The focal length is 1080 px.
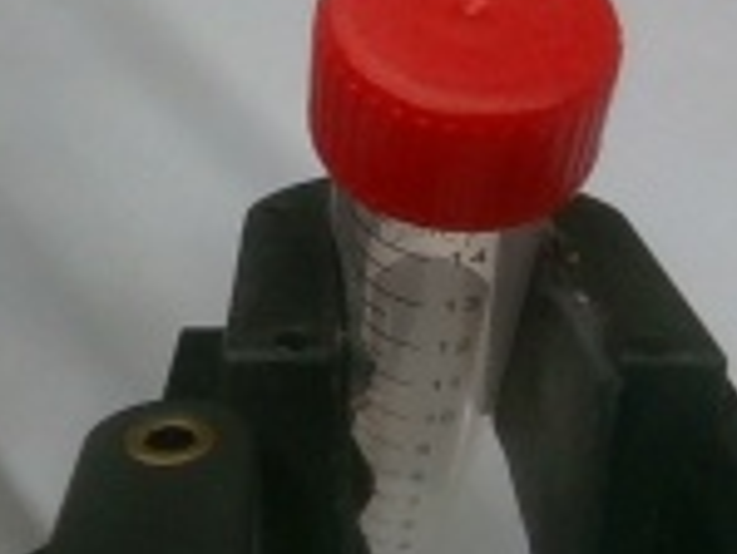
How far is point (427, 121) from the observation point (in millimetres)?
66

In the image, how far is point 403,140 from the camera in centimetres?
6.8

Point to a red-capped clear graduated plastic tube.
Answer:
[437, 294]

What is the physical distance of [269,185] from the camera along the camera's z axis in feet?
1.06

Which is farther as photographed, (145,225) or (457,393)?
(145,225)

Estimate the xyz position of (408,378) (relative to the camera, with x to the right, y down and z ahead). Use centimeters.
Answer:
(0.3, 0.9, 9.2)

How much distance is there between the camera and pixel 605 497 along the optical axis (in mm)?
79

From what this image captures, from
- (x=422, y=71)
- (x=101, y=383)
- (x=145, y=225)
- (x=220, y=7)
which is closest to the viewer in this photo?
(x=422, y=71)

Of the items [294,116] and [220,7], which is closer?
[294,116]

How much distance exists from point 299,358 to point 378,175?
0.56 inches

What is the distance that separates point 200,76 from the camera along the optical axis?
34.8 cm

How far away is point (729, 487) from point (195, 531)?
0.03 meters

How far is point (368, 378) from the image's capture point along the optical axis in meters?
0.09

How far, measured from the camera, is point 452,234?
74mm

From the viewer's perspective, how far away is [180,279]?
299 mm

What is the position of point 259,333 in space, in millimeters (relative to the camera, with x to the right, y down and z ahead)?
(-8, 4, 78)

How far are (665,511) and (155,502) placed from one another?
37mm

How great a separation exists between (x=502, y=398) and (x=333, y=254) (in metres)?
0.02
